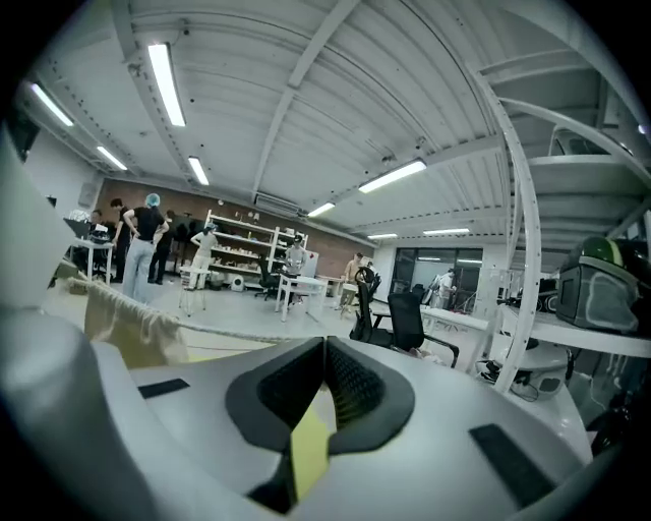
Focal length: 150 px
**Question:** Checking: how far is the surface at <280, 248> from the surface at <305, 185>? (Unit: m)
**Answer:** Estimated: 2.06 metres.

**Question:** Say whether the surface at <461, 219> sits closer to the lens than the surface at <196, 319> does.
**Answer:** Nope.

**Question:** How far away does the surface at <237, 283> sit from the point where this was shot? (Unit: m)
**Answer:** 3.83 metres from the camera.

